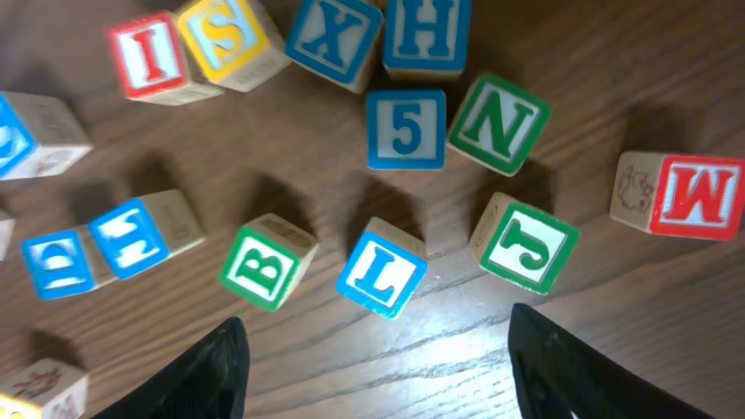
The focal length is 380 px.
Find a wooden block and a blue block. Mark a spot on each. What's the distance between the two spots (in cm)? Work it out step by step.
Wooden block: at (272, 251), depth ≈ 16.1 cm
Blue block: at (408, 123), depth ≈ 14.5 cm
Offset across the image ≈ 7.6 cm
Depth offset = 16.1 − 14.5 = 1.6 cm
Total distance = √(offset across the image² + depth offset²) = √(7.6² + 1.6²) = 7.8 cm
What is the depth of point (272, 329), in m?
0.202
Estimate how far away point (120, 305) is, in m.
0.211
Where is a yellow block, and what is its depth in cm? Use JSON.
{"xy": [226, 38], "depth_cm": 14.9}
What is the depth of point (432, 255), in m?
0.184
